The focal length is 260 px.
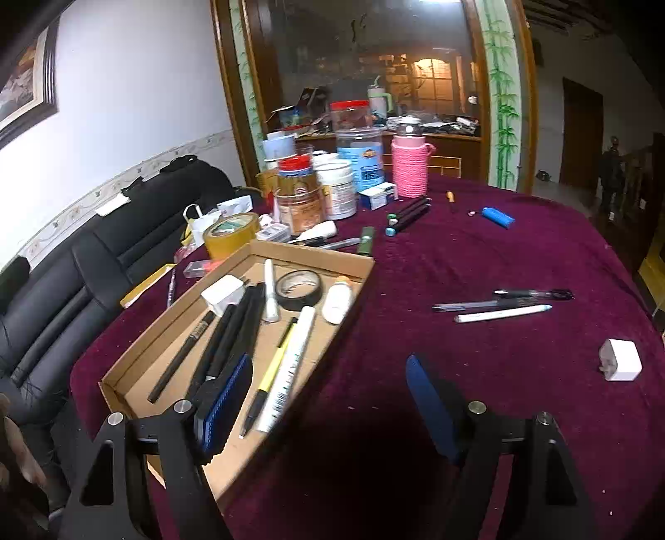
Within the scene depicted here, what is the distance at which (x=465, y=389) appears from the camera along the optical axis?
0.624 feet

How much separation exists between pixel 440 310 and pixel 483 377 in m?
0.094

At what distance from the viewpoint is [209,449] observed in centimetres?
6.0

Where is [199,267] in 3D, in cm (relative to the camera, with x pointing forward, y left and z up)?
(39.7, 22.1, 3.2)

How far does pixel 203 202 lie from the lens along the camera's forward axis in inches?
50.65

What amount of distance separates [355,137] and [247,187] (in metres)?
1.240

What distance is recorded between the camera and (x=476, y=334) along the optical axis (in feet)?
0.767

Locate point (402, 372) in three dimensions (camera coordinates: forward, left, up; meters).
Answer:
(0.218, -0.068, -0.079)

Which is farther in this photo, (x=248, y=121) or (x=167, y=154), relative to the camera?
(x=248, y=121)

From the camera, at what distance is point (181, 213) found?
3.792ft

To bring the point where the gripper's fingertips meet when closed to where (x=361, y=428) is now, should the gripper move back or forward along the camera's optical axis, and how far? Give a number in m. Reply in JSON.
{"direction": "forward", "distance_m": 0.052}

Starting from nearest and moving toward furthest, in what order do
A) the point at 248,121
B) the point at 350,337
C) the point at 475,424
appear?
the point at 475,424
the point at 350,337
the point at 248,121

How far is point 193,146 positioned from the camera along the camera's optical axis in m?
1.344

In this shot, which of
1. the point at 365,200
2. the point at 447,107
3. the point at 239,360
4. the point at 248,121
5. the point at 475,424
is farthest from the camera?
the point at 248,121

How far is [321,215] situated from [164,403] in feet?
1.211

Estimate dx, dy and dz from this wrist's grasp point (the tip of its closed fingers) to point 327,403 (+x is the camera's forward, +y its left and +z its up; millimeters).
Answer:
(75, 2, -65)

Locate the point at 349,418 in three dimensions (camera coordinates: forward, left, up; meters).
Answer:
(0.190, -0.017, -0.109)

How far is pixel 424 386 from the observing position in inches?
3.49

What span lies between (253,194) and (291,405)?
1.448 meters

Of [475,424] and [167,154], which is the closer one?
[475,424]

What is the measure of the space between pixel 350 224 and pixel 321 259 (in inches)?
6.52

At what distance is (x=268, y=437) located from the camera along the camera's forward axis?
0.154 m

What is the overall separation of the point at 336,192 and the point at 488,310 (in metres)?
0.326

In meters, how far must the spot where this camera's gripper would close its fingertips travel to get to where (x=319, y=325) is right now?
0.141

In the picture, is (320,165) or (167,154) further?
(167,154)

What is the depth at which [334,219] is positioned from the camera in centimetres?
48.2

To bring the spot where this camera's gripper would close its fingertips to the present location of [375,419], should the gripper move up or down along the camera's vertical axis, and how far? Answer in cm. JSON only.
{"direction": "down", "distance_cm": 7.3}
